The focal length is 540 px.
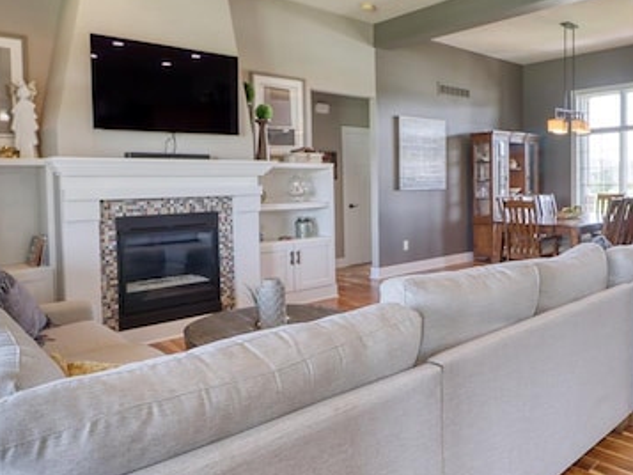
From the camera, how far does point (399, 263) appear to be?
672 cm

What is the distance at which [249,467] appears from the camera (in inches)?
40.9

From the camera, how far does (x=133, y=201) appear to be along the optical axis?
13.3 ft

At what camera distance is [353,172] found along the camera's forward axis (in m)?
7.38

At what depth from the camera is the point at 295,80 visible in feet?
17.8

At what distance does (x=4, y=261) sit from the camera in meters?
3.99

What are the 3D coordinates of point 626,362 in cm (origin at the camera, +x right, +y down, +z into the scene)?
(139, 56, 233)

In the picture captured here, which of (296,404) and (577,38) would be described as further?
(577,38)

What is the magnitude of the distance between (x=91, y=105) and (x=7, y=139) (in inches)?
24.3

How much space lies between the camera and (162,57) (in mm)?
4062

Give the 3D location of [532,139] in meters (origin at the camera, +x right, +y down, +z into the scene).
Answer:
(3.29, -1.50, 7.88)

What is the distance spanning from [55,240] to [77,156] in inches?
23.5

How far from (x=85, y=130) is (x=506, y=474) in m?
3.42

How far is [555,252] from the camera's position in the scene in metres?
6.44

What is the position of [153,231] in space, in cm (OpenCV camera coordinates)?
(-121, -6, 419)

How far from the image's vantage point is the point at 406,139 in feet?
21.8

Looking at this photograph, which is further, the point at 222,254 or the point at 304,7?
the point at 304,7

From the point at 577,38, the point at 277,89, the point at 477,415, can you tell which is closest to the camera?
the point at 477,415

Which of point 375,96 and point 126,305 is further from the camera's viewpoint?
point 375,96

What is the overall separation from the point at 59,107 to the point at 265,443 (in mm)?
3428

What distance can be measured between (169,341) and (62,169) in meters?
1.43

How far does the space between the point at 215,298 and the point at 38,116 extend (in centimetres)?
187

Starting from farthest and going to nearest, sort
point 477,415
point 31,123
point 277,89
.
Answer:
1. point 277,89
2. point 31,123
3. point 477,415
